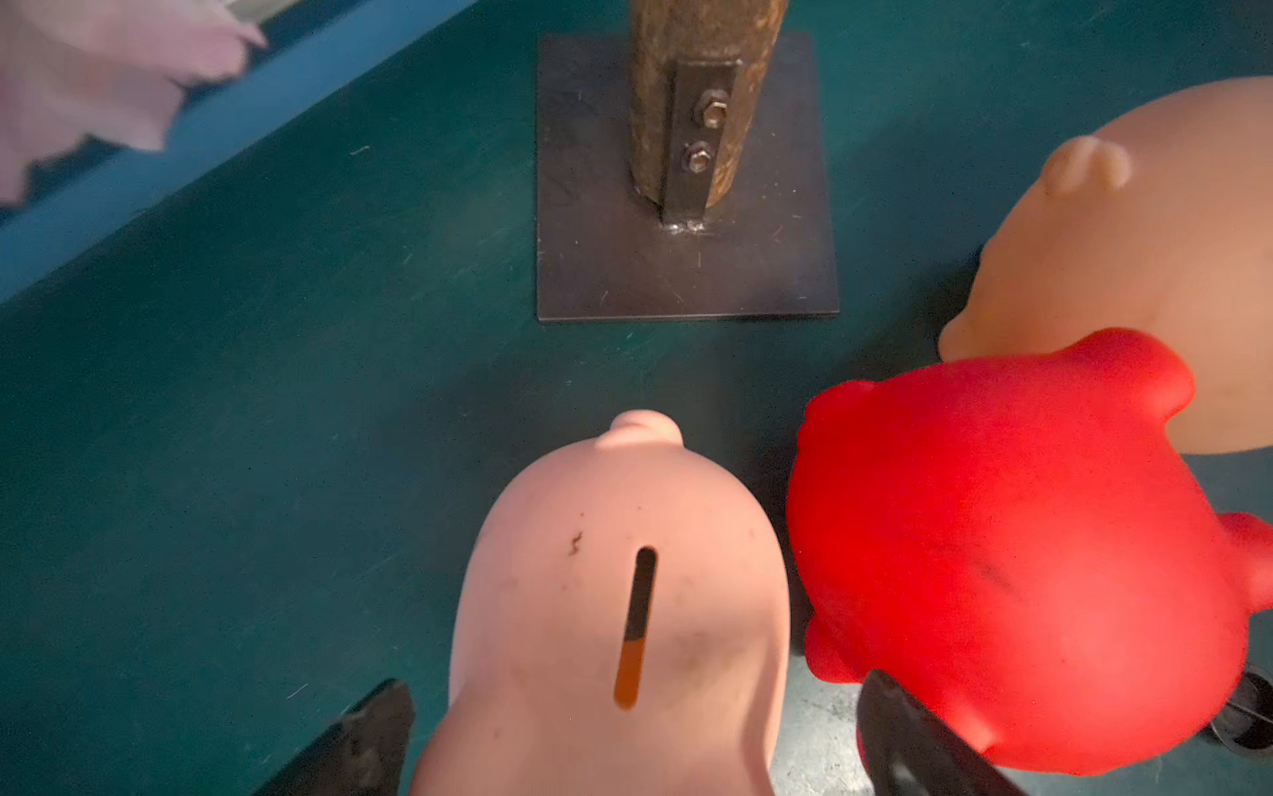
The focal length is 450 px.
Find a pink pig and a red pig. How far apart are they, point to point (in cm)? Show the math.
Pink pig: pixel (550, 619), depth ≈ 9.6 cm
Red pig: pixel (998, 552), depth ≈ 10.8 cm
Gap across the image ≈ 10.7 cm
Depth gap = 10.8 - 9.6 = 1.2 cm
Distance = sqrt(gap across the image^2 + depth gap^2) = sqrt(10.7^2 + 1.2^2) = 10.8 cm
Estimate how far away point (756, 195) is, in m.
0.217
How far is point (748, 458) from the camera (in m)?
0.201
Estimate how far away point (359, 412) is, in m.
0.204
